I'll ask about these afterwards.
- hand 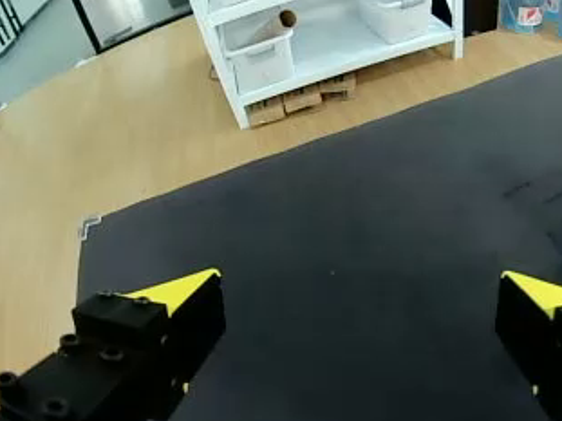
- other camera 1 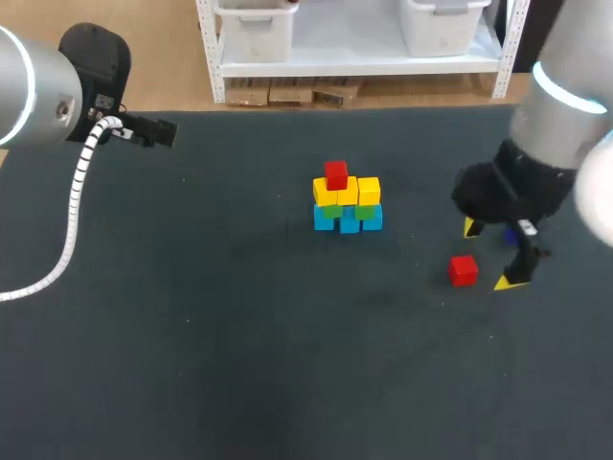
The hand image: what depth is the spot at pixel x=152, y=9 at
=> The depth is 8.7 ft.
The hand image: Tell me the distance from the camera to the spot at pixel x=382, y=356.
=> Roughly 1.0 ft.
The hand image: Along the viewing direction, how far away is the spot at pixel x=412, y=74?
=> Somewhere near 5.3 ft.
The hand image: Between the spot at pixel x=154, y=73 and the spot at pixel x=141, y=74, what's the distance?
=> About 0.3 ft apart.
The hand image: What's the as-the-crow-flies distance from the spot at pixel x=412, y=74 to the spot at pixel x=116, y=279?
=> Looks like 5.3 ft.
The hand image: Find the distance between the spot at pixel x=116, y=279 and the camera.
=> That's 1.4 ft.
